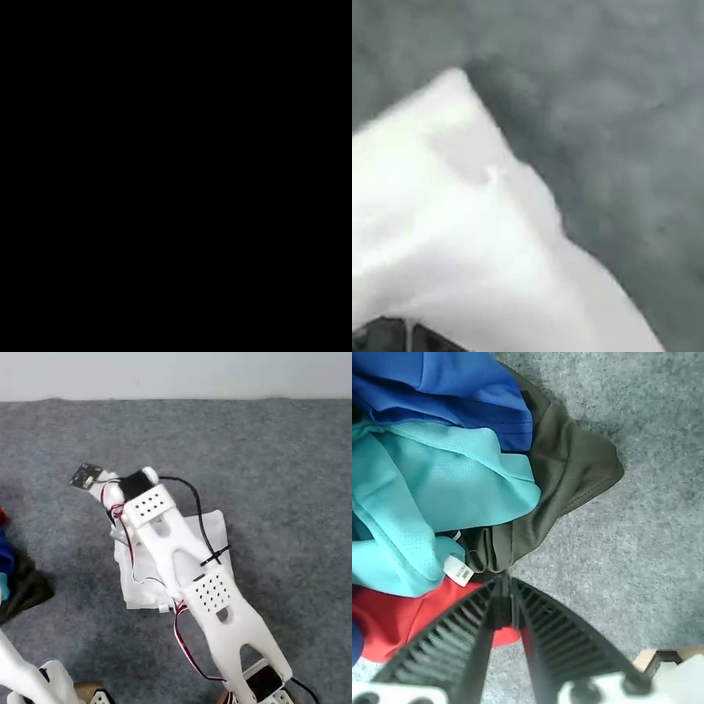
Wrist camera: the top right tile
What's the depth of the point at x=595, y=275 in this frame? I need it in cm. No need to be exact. It's 13 centimeters away.
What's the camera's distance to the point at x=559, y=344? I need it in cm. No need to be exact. The point at x=559, y=344 sits about 13 centimeters away.
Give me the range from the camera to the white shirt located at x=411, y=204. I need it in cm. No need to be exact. About 12 centimeters.
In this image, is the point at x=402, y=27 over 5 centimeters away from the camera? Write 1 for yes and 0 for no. 1
